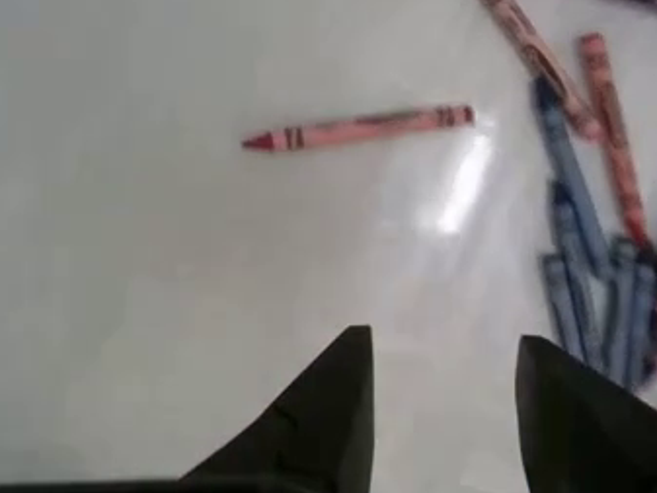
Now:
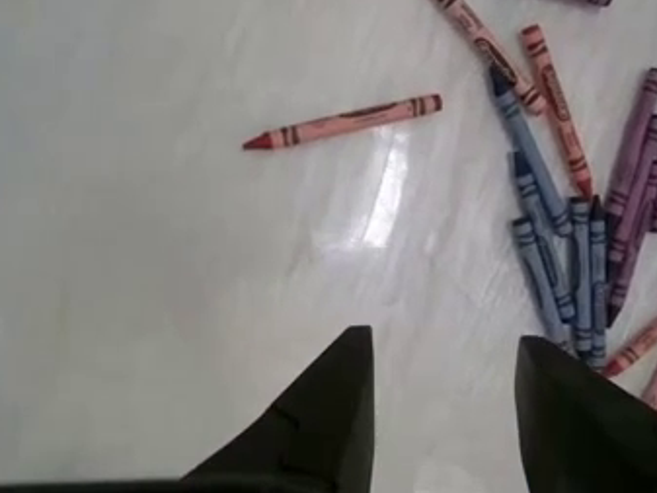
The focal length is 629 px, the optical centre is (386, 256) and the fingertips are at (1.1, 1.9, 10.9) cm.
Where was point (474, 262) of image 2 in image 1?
[495, 296]
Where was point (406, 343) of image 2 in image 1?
[417, 373]
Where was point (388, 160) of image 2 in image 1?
[405, 175]
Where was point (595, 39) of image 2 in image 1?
out of view
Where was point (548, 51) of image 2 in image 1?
[610, 66]
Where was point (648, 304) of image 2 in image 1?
out of view
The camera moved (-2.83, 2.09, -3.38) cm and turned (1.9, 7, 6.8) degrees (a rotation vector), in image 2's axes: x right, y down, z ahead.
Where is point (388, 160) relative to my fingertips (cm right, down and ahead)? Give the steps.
In image 1: (405, 175)
Lens distortion: small
Without the rotation = (405, 175) rotated by (-1.9, -7, -6.8) degrees = (320, 199)
Disparity in x = 320 - 388 = -68 px
Pixels from centre = 320 - 386 = -66 px
Depth = (focal length × move right - pixels from centre × move ahead) / disparity = (629 × (-2.83) - (-66) × (-3.38)) / (-68) = (-1780.07 - 223.08) / (-68) = -2003.15 / (-68) = 29.5 cm
Right of the camera = (x - centre x) × depth / focal length = (388 - 386) × 29.5 / 629 = 0.1 cm
Down from the camera = (y - centre y) × depth / focal length = (160 - 256) × 29.5 / 629 = -4.5 cm
From the fingertips = (right, down, depth) - fingertips = (0.1, -4.5, 29.5) - (1.1, 1.9, 10.9) = (-1.0, -6.4, 18.6) cm
Between the fingers? no
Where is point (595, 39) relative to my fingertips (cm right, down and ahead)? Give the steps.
In image 1: out of view, so can't triangulate
Estimated depth ≈ 32.0 cm
Right of the camera = (x - centre x) × depth / focal length = (595 - 386) × 32.0 / 629 = 10.6 cm
Down from the camera = (y - centre y) × depth / focal length = (39 - 256) × 32.0 / 629 = -11.0 cm
From the fingertips = (right, down, depth) - fingertips = (10.6, -11.0, 32.0) - (1.1, 1.9, 10.9) = (9.5, -12.9, 21.1) cm
Between the fingers? no
